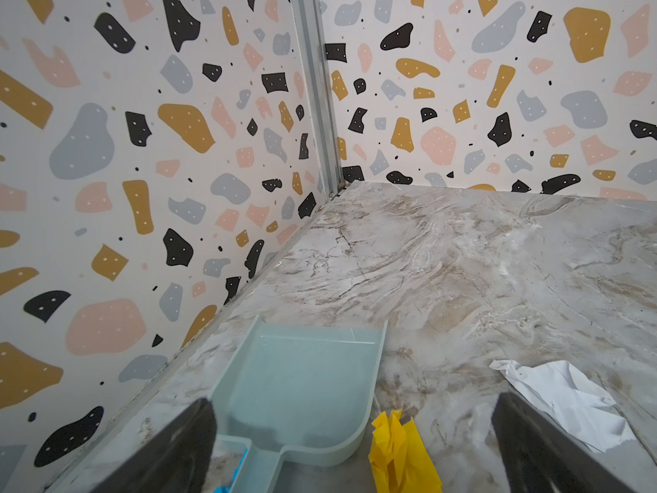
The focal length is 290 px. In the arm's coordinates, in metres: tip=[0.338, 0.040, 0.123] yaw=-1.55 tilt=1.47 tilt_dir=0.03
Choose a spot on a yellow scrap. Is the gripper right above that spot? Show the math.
Yellow scrap: pixel (402, 451)
Going straight down, the gripper lands: below the image
Error right in the image ≈ 0.022 m
Error up in the image ≈ 0.036 m
Image right, in the arm's axes = (cos(yaw), sin(yaw)) = (cos(-1.55), sin(-1.55)) = (0.021, -1.000)
Image up, in the arm's axes = (-sin(yaw), cos(yaw)) = (1.000, 0.021)
Move = error right · image right + error up · image up = 0.022 · (0.021, -1.000) + 0.036 · (1.000, 0.021) = (0.036, -0.021) m
Target = tip + move = (0.338, 0.040) + (0.036, -0.021) = (0.374, 0.019) m
Length of the move = √(0.036² + (-0.021)²) = 0.042 m
Lined up (within 0.02 m)? 0.042 ≥ 0.02, so no
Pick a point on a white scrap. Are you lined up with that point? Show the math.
White scrap: pixel (569, 398)
Going straight down, the gripper lands: below the image
Error right in the image ≈ 0.134 m
Error up in the image ≈ 0.055 m
Image right, in the arm's axes = (cos(yaw), sin(yaw)) = (cos(-1.55), sin(-1.55)) = (0.021, -1.000)
Image up, in the arm's axes = (-sin(yaw), cos(yaw)) = (1.000, 0.021)
Move = error right · image right + error up · image up = 0.134 · (0.021, -1.000) + 0.055 · (1.000, 0.021) = (0.058, -0.133) m
Target = tip + move = (0.338, 0.040) + (0.058, -0.133) = (0.396, -0.093) m
Length of the move = √(0.058² + (-0.133)²) = 0.145 m
Lined up (within 0.02 m)? 0.145 ≥ 0.02, so no
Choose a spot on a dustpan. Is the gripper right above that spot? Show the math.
Dustpan: pixel (304, 381)
Going straight down, the gripper lands: below the image
Error right in the image ≈ -0.048 m
Error up in the image ≈ 0.093 m
Image right, in the arm's axes = (cos(yaw), sin(yaw)) = (cos(-1.55), sin(-1.55)) = (0.021, -1.000)
Image up, in the arm's axes = (-sin(yaw), cos(yaw)) = (1.000, 0.021)
Move = error right · image right + error up · image up = -0.048 · (0.021, -1.000) + 0.093 · (1.000, 0.021) = (0.092, 0.050) m
Target = tip + move = (0.338, 0.040) + (0.092, 0.050) = (0.430, 0.090) m
Length of the move = √(0.092² + 0.050²) = 0.105 m
Lined up (within 0.02 m)? 0.105 ≥ 0.02, so no
